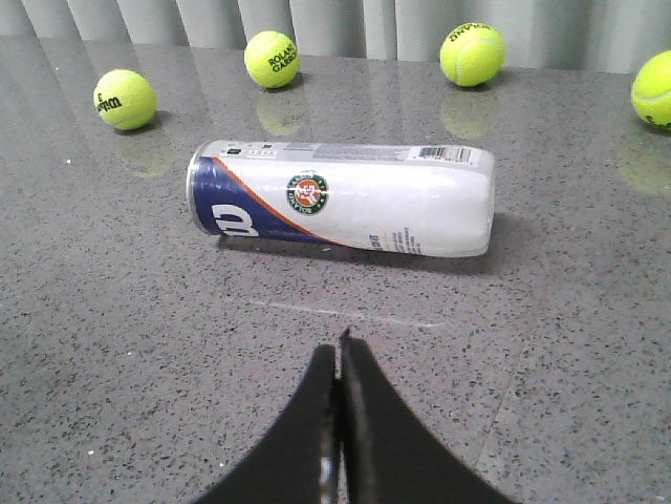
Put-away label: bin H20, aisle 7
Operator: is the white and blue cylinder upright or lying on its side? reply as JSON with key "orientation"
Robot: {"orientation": "lying on its side"}
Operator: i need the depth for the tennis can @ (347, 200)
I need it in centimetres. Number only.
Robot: 34.0
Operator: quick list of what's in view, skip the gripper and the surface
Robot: tennis ball can, four tennis balls
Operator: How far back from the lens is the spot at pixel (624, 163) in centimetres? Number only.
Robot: 43.0
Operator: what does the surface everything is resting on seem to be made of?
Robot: It looks like speckled grey stone, such as granite.
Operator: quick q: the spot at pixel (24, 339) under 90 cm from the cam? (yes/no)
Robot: Yes.
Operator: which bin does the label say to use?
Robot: bin H20
